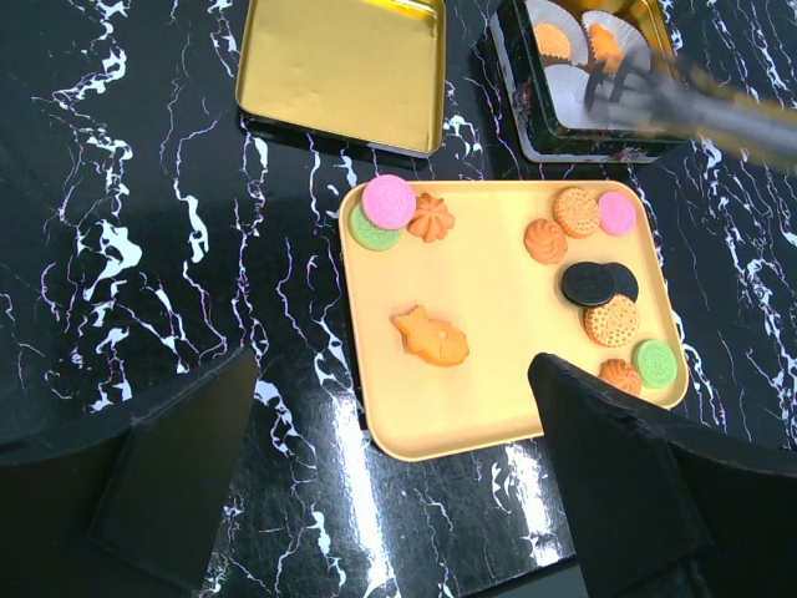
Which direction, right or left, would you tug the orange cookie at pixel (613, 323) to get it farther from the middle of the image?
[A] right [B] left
[A] right
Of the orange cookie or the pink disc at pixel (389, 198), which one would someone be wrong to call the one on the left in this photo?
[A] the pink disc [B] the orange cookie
[B] the orange cookie
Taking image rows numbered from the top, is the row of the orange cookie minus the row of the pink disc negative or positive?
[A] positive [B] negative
[A] positive
